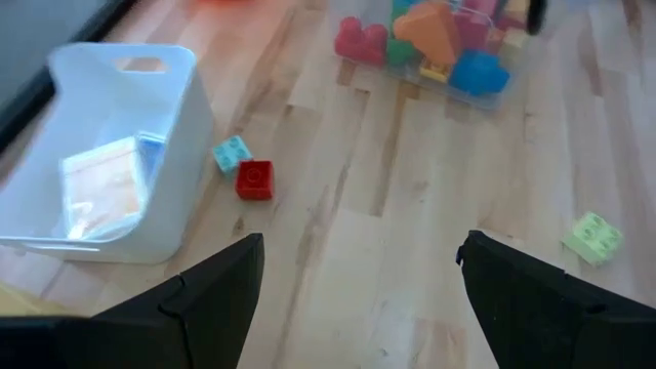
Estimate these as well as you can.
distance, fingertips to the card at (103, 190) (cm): 27
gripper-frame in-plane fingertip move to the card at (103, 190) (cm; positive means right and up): [-21, -4]
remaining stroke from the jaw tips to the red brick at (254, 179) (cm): 20
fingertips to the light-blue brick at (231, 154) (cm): 25
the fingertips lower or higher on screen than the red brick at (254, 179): lower
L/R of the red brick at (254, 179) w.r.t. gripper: left
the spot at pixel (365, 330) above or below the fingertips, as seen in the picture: below
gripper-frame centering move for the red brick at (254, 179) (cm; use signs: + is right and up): [-8, -5]
